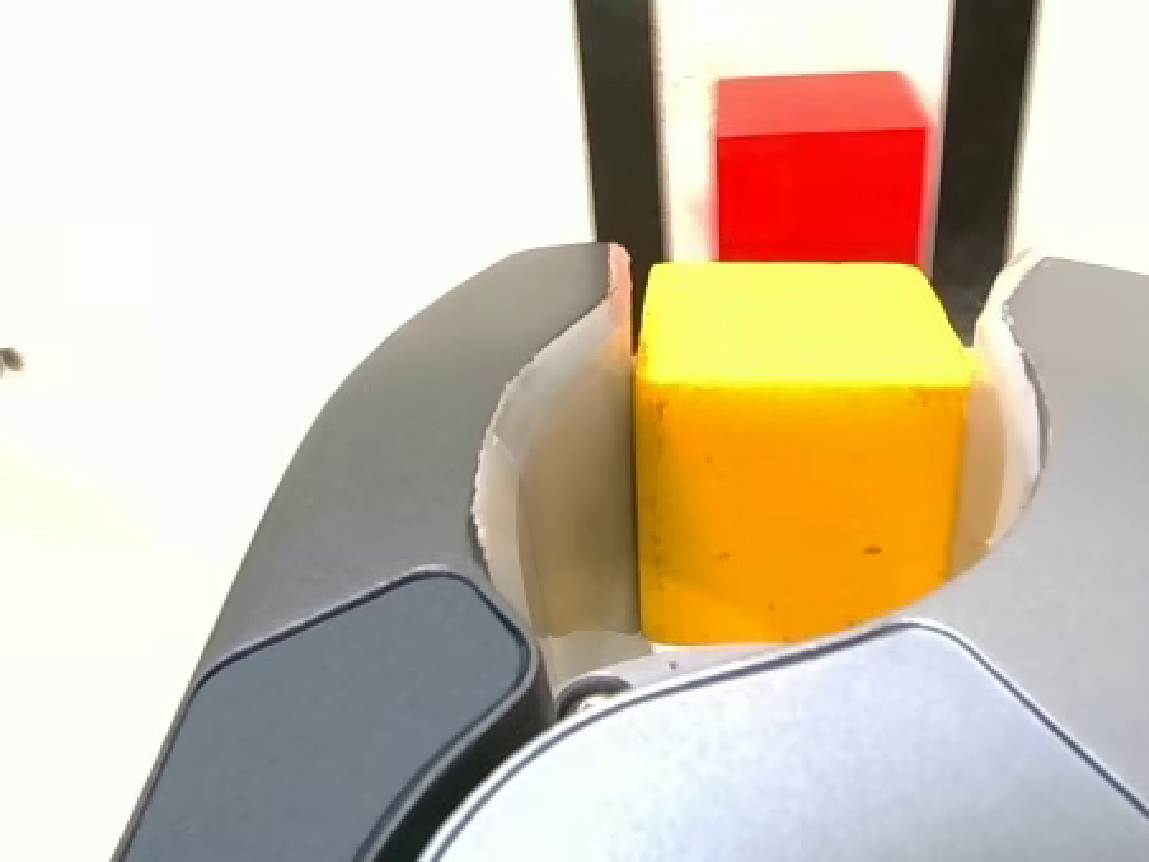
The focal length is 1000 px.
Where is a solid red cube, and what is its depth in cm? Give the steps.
Location: (822, 153)
Edge pixels: (717, 165), (925, 168)
Apparent size = sqrt((925 - 717)**2 + (168 - 165)**2) = 208 px
Actual size ~ 3.9 cm
Depth = focal length * actual size / apparent size = 1000 * 3.9 / 208 = 18.8 cm
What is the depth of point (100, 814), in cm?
37.0
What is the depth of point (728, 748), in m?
0.056
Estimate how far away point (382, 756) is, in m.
0.062
